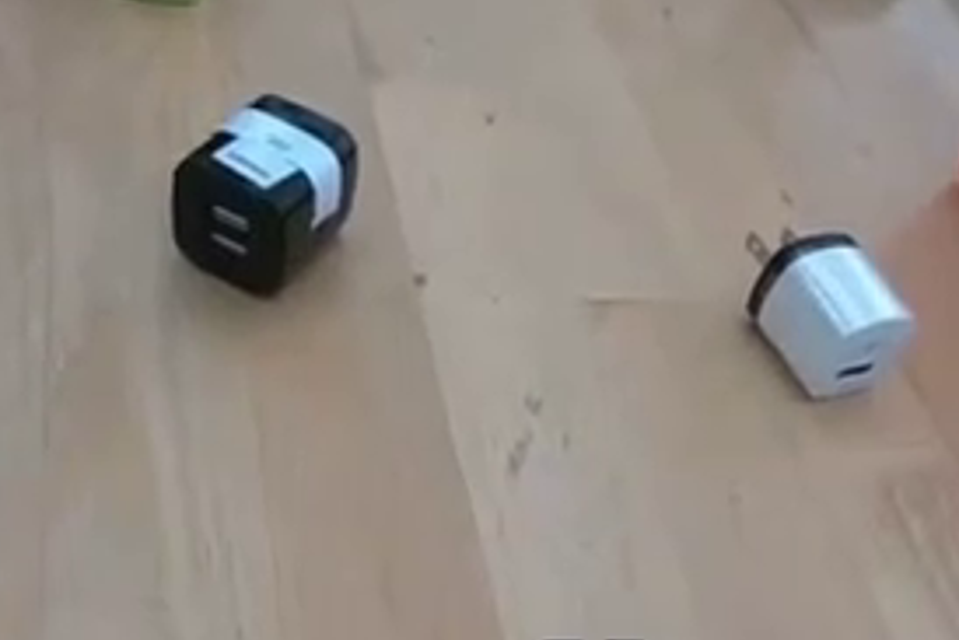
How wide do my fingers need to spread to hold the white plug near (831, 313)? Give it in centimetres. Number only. 3.4
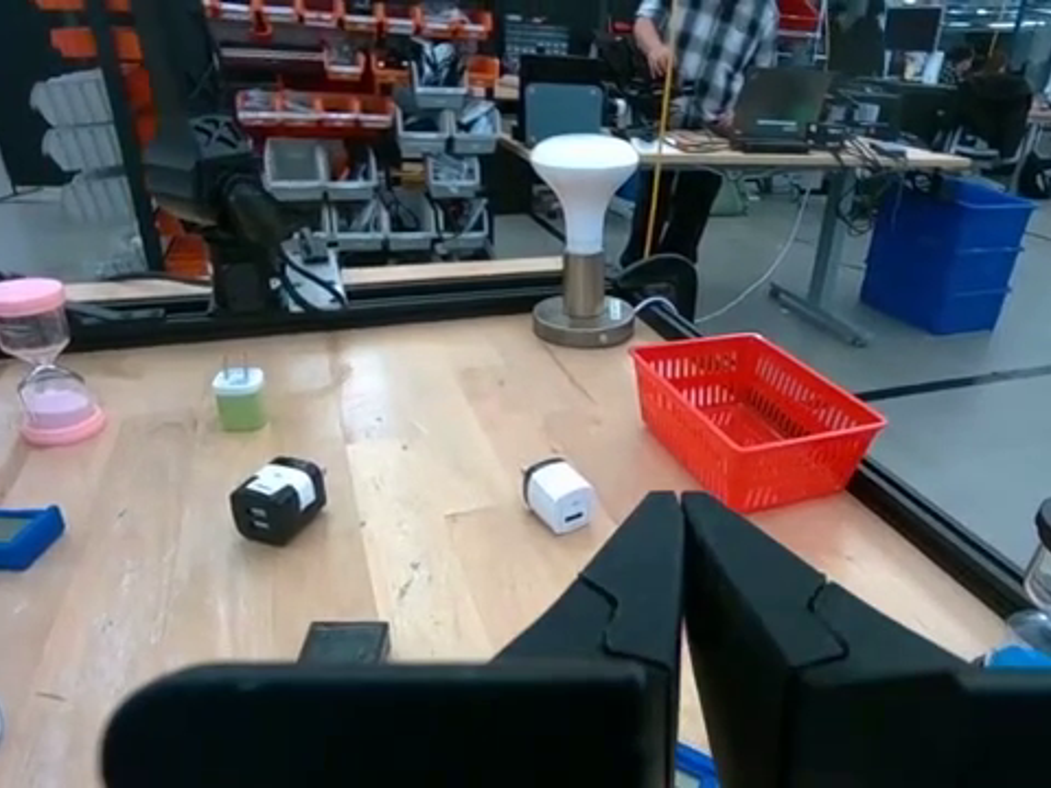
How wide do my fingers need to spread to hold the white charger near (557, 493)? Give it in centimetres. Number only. 4.6
